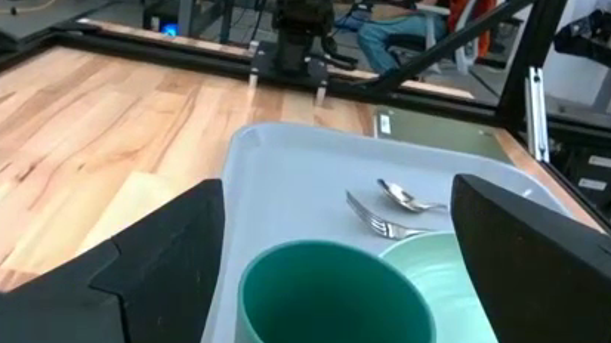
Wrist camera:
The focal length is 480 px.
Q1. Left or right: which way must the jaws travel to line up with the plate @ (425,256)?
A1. My answer: right.

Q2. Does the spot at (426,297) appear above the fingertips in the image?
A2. No.

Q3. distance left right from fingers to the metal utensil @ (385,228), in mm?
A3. Probably 73 mm to the right.

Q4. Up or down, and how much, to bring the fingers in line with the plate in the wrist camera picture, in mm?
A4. I'd say 176 mm down.

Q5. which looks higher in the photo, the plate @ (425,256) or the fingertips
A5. The fingertips are higher in the photo.

